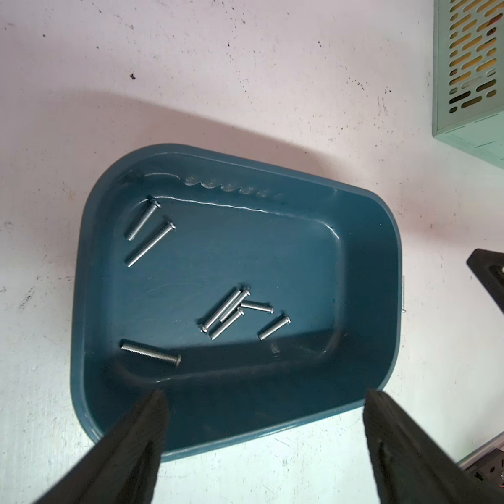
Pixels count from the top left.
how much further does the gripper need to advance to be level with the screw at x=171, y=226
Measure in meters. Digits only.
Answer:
0.136
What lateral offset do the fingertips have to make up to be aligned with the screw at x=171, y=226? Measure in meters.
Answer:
left 0.070
